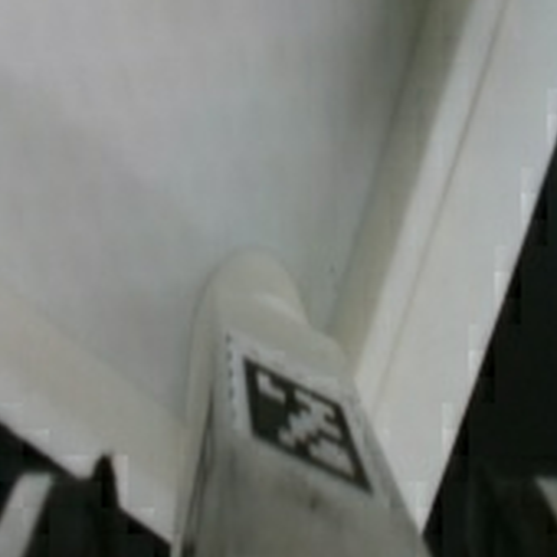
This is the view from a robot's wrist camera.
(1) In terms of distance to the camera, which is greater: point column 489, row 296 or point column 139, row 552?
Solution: point column 139, row 552
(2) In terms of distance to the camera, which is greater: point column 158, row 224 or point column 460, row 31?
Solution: point column 158, row 224
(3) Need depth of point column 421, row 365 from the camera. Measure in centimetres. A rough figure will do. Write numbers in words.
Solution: thirteen centimetres
